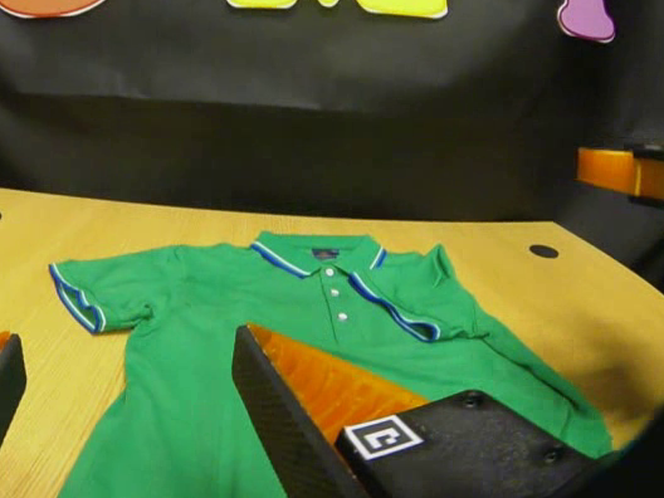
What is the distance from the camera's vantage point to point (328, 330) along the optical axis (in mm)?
349

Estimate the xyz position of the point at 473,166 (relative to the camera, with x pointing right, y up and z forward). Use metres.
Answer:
(0.248, 0.135, 0.643)

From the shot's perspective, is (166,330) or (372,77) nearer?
(166,330)

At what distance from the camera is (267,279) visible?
40.7 centimetres

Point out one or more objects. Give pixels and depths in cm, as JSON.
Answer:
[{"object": "green polo shirt", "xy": [214, 395], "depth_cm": 24.8}]

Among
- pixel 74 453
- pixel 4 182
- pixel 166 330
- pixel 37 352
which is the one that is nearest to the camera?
pixel 74 453

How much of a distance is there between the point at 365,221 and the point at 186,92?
1.139ft

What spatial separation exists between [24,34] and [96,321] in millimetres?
543

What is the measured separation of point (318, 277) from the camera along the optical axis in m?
0.429

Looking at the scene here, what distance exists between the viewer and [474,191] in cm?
66.3

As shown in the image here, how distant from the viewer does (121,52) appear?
0.464m

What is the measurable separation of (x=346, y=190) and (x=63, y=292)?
1.448ft

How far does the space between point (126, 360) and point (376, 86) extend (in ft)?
1.687

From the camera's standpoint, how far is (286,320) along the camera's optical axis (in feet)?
1.148

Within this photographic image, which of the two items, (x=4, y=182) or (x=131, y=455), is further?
(x=4, y=182)

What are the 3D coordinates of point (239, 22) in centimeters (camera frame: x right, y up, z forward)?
(-10.6, 36.7, 48.7)

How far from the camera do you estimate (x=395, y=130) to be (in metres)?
0.593

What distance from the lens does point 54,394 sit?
0.204 m
